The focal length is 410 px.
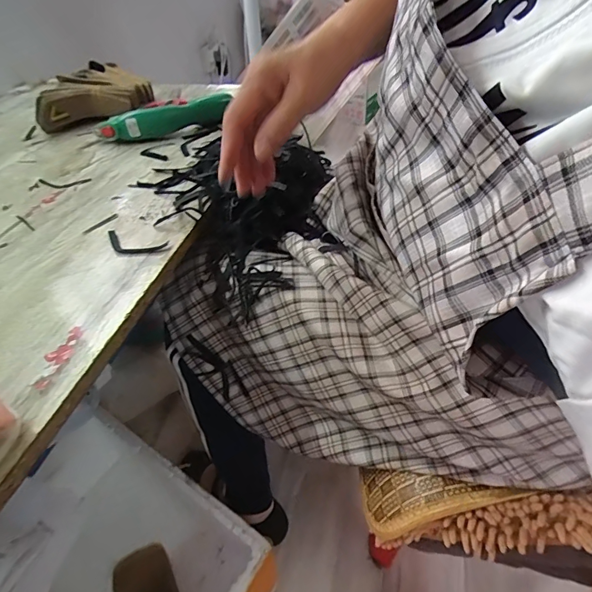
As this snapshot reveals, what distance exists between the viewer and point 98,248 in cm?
44.5

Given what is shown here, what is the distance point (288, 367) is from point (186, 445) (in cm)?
52.6

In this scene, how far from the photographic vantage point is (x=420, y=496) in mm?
381

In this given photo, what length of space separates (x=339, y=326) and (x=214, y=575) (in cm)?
52.3

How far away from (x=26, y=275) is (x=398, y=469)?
16.61 inches

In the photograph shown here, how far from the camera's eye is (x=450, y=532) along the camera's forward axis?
0.360 m

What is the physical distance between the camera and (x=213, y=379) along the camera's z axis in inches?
19.85

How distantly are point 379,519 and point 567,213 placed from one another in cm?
35.5

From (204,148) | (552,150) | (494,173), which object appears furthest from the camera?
(204,148)

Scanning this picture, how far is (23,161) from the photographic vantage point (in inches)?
25.13

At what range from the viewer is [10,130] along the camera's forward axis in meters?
0.738

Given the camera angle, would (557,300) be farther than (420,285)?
No

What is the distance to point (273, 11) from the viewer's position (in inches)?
70.90

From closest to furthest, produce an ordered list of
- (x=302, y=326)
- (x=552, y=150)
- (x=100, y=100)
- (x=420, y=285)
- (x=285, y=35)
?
(x=552, y=150) < (x=420, y=285) < (x=302, y=326) < (x=100, y=100) < (x=285, y=35)

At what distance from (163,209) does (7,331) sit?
0.217 meters

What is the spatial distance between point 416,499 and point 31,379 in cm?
34.5

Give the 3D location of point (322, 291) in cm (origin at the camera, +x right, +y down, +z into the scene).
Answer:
(2.6, -0.4, 41.1)

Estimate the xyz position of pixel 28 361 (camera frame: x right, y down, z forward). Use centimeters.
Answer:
(-21.6, 5.3, 33.1)

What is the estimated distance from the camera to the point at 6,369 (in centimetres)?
32.7

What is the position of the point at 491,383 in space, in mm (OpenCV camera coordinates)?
(116, 51, 242)

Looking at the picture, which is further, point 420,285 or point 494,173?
point 420,285

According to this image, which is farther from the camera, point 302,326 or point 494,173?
point 302,326

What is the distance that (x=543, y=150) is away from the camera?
17.0cm
